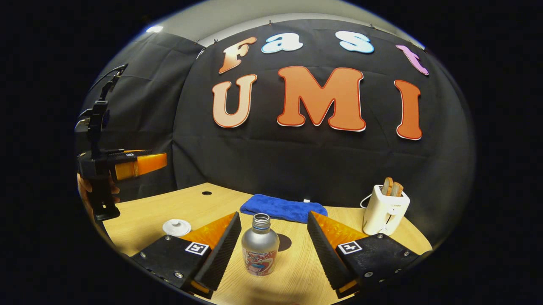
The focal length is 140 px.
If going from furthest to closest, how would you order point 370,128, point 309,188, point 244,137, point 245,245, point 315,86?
point 244,137 → point 309,188 → point 315,86 → point 370,128 → point 245,245

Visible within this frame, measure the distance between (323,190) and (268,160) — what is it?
0.247 metres

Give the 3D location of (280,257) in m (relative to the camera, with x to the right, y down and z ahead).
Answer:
(0.019, 0.256, 0.207)

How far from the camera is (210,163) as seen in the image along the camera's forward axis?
65.5 centimetres

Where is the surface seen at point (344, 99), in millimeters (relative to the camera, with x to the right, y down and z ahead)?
(245, -207, 381)

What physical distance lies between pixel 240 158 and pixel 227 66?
0.599 meters

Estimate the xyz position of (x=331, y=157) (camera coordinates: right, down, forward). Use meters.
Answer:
(0.204, 0.018, 0.432)

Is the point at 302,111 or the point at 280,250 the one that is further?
the point at 302,111

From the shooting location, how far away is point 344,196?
0.430 metres

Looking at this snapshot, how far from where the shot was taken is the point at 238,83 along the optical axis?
0.555m

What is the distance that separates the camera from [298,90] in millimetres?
442

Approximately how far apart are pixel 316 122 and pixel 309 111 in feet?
0.160

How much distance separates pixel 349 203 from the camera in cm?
42.6

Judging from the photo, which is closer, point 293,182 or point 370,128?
point 370,128

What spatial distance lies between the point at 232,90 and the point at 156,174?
0.699m

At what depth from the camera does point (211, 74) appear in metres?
0.639

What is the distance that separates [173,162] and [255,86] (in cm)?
64.6

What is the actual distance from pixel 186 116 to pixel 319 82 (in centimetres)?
75.4

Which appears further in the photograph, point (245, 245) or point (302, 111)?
point (302, 111)

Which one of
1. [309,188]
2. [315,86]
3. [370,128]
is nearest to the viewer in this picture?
[370,128]

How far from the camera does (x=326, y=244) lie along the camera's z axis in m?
0.072

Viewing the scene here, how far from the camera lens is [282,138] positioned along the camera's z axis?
1.617 feet

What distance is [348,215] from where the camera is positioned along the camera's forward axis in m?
0.377
